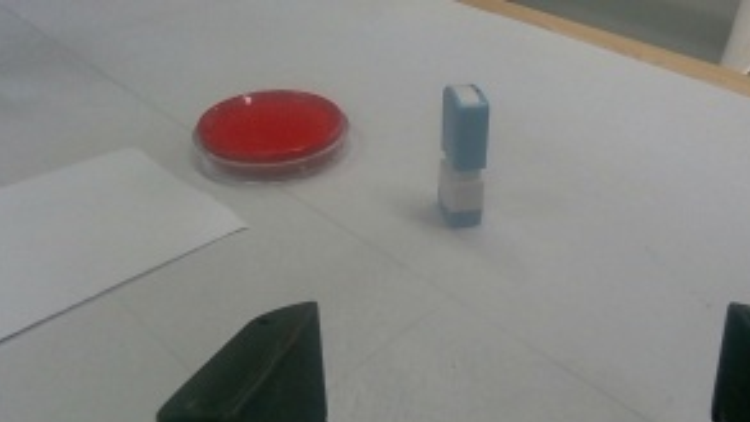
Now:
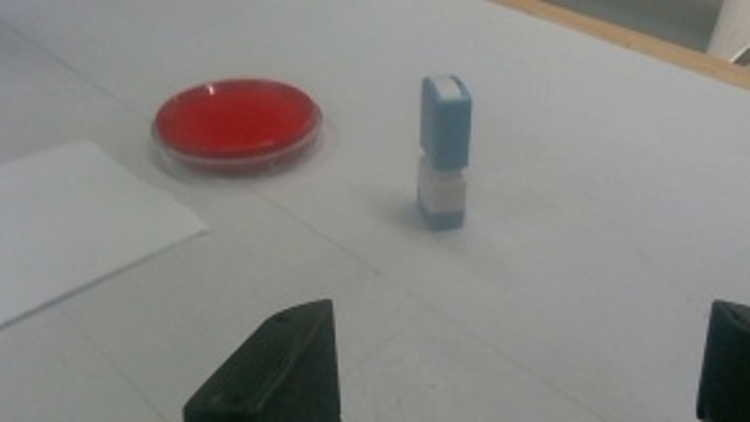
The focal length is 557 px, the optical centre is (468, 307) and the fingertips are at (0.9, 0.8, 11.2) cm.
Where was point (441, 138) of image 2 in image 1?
[460, 141]
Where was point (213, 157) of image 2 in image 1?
[249, 161]
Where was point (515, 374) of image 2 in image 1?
[529, 360]
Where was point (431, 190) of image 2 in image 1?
[450, 190]
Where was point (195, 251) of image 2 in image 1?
[234, 246]
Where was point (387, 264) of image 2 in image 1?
[410, 258]
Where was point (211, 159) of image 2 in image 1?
[246, 163]
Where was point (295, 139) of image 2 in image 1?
[324, 144]
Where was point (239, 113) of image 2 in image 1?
[272, 121]
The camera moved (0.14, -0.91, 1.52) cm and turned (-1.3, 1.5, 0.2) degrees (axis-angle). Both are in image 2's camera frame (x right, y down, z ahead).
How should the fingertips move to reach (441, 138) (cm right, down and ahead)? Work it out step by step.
Match in image 1: (460, 141)
Lens distortion: small, but the point shifts too little to triangulate reliably
Depth by eye ≈ 21.2 cm
Right of the camera = (x - centre x) * depth / focal length = (441 - 468) * 21.2 / 557 = -1.0 cm
Down from the camera = (y - centre y) * depth / focal length = (138 - 307) * 21.2 / 557 = -6.4 cm
From the fingertips = (right, down, depth) - fingertips = (-1.0, -6.4, 21.2) - (0.9, 0.8, 11.2) = (-1.9, -7.2, 10.0) cm
Between the fingers? no
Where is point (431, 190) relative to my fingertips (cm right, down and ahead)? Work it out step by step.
Match in image 1: (450, 190)
Lens distortion: small
Corrected for the turn = (450, 190) rotated by (1.3, -1.5, -0.2) degrees = (435, 177)
Parallax in y = 177 - 190 = -13 px
Pixels from centre = 177 - 307 = -130 px
Depth = (focal length * move down - pixels from centre * move ahead) / parallax = (557 * (-0.91) - (-130) * 1.52) / (-13) = (-506.87 - (-197.6)) / (-13) = -309.27 / (-13) = 23.8 cm
Right of the camera = (x - centre x) * depth / focal length = (431 - 468) * 23.8 / 557 = -1.6 cm
Down from the camera = (y - centre y) * depth / focal length = (190 - 307) * 23.8 / 557 = -5.0 cm
From the fingertips = (right, down, depth) - fingertips = (-1.6, -5.0, 23.8) - (0.9, 0.8, 11.2) = (-2.5, -5.8, 12.6) cm
Between the fingers? no
